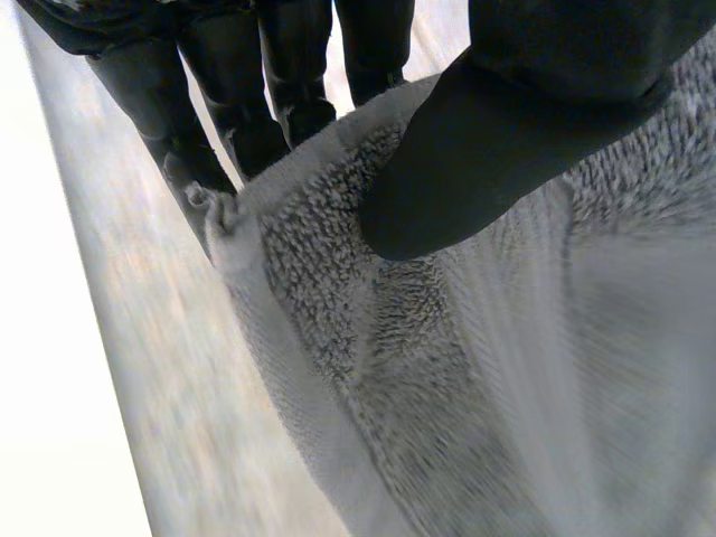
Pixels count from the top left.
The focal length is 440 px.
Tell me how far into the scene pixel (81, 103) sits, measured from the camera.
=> 26.7 inches
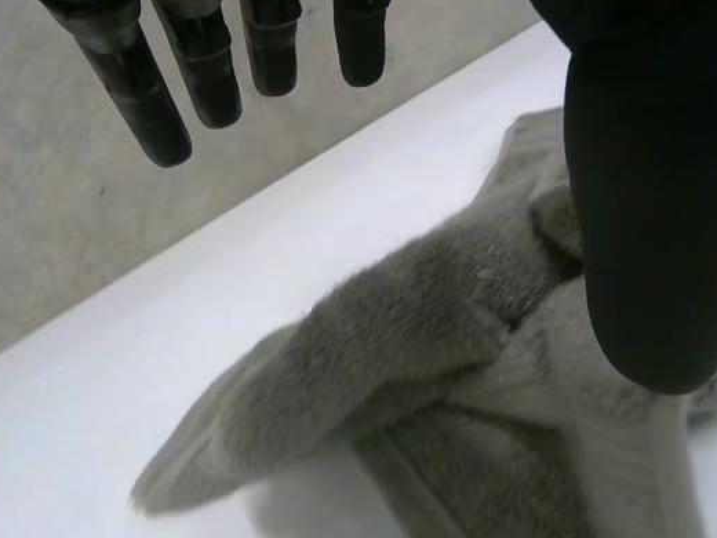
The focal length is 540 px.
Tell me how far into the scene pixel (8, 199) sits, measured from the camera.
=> 24.6 inches
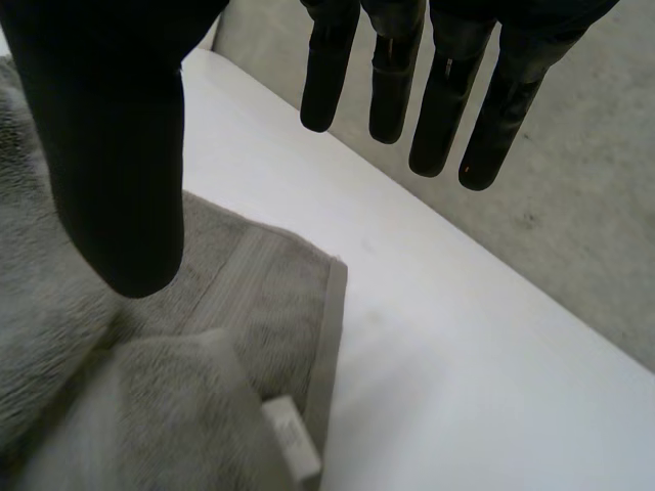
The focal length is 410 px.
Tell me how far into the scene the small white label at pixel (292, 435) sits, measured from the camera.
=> 8.7 inches
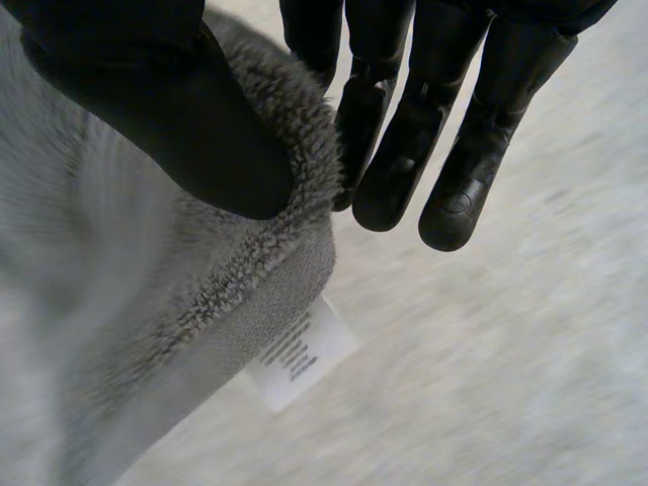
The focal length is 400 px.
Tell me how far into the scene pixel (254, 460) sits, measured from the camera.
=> 19.9 inches
